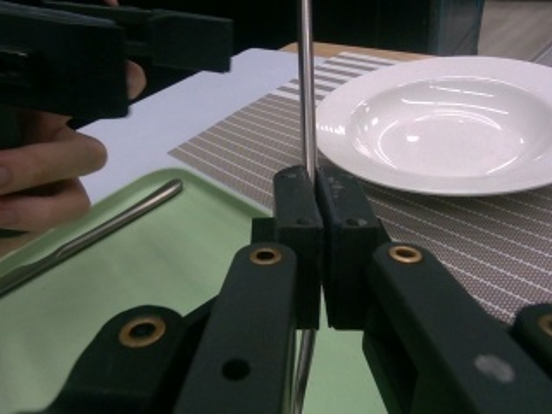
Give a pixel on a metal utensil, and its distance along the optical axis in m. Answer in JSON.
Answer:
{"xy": [56, 250], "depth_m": 0.285}

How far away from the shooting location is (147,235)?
0.952 feet

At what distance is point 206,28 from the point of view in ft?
0.563

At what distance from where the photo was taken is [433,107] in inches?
13.48

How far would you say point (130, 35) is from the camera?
167 millimetres

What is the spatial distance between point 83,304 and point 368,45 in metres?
1.366

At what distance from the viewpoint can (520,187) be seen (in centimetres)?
20.9

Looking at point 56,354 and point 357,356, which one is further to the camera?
point 56,354

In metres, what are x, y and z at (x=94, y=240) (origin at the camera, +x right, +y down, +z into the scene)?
(-0.140, 0.026, 0.292)

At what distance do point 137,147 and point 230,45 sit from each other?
27.5 cm

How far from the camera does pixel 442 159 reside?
0.287 meters

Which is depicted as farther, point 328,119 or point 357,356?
point 328,119

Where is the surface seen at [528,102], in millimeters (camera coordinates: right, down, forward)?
(205, -85, 297)

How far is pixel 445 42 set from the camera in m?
1.648

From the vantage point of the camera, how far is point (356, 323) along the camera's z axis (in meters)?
0.085

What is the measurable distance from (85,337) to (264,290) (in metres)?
0.212

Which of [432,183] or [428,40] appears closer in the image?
[432,183]
